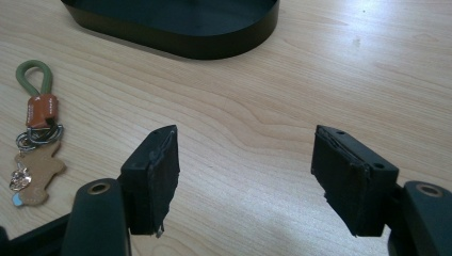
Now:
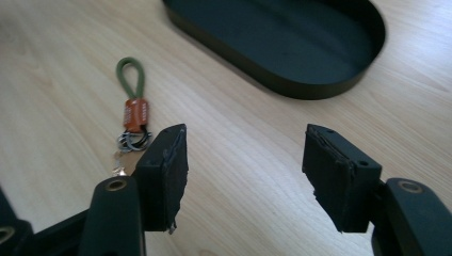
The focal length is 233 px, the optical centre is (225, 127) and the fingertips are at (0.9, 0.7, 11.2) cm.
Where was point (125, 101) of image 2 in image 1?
[27, 101]
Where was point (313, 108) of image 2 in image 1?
[234, 63]
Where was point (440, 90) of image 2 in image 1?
[341, 25]
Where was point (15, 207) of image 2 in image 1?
out of view
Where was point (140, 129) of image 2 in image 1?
[46, 123]
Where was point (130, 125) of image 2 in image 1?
[34, 122]
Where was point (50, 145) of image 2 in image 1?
out of view
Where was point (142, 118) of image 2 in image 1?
[48, 112]
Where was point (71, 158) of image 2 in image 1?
out of view
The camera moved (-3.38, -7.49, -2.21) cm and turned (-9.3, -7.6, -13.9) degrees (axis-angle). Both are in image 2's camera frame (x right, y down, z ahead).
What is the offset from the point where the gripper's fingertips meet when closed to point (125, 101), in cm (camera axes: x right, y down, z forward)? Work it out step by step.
In image 1: (27, 101)
Lens distortion: small
Corrected for the turn = (27, 101) rotated by (9.3, 7.6, 13.9) degrees = (83, 25)
Parallax in y = 25 - 101 = -76 px
Pixels from centre = 25 - 127 = -102 px
Depth = (focal length × move down - pixels from centre × move ahead) / parallax = (233 × (-7.49) - (-102) × (-2.21)) / (-76) = (-1745.17 - 225.42) / (-76) = -1970.59 / (-76) = 25.9 cm
Right of the camera = (x - centre x) × depth / focal length = (125 - 225) × 25.9 / 233 = -11.1 cm
Down from the camera = (y - centre y) × depth / focal length = (101 - 127) × 25.9 / 233 = -2.9 cm
From the fingertips = (right, down, depth) - fingertips = (-11.1, -2.9, 25.9) - (0.9, 0.7, 11.2) = (-12.0, -3.6, 14.7) cm
Would closing now pinch that exact spot? no
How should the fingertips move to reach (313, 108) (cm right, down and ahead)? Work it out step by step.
In image 1: (234, 63)
Lens distortion: small
Corrected for the turn = (234, 63) rotated by (9.3, 7.6, 13.9) degrees = (288, 27)
Parallax in y = 27 - 108 = -81 px
Pixels from centre = 27 - 127 = -100 px
Depth = (focal length × move down - pixels from centre × move ahead) / parallax = (233 × (-7.49) - (-100) × (-2.21)) / (-81) = (-1745.17 - 221) / (-81) = -1966.17 / (-81) = 24.3 cm
Right of the camera = (x - centre x) × depth / focal length = (313 - 225) × 24.3 / 233 = 9.2 cm
Down from the camera = (y - centre y) × depth / focal length = (108 - 127) × 24.3 / 233 = -2.0 cm
From the fingertips = (right, down, depth) - fingertips = (9.2, -2.0, 24.3) - (0.9, 0.7, 11.2) = (8.3, -2.7, 13.1) cm
Would closing now pinch that exact spot? no
